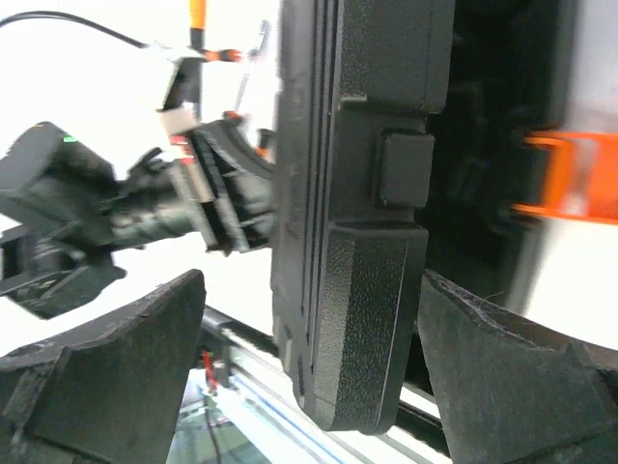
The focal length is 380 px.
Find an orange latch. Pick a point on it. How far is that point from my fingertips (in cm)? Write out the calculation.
Where the fingertips would meet: pixel (307, 274), depth ≈ 14.9 cm
Orange latch: pixel (570, 174), depth ≈ 15.5 cm
Ahead = object depth - fingertip depth = 15.5 - 14.9 = 0.6 cm
Right of the fingertips ≈ 10.9 cm
Down from the fingertips ≈ -4.1 cm
Distance = sqrt(ahead^2 + right^2 + down^2) = sqrt(0.6^2 + 10.9^2 + (-4.1)^2) = 11.7 cm
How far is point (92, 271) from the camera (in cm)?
29.8
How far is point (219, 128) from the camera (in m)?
0.276
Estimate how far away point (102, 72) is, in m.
0.762
